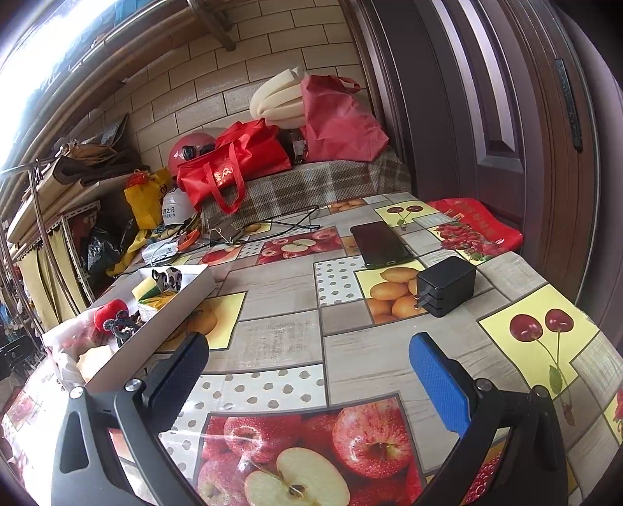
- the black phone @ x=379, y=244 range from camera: 0.384 m.
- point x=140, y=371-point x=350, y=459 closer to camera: Point x=350, y=459.
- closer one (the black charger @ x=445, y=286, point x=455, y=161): The black charger @ x=445, y=286.
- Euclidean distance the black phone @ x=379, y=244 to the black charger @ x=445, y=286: 0.189 m.
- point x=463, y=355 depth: 0.165 m.
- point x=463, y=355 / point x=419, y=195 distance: 0.684 m.
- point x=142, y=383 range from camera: 0.063 m.
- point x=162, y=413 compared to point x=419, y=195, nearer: Point x=162, y=413.
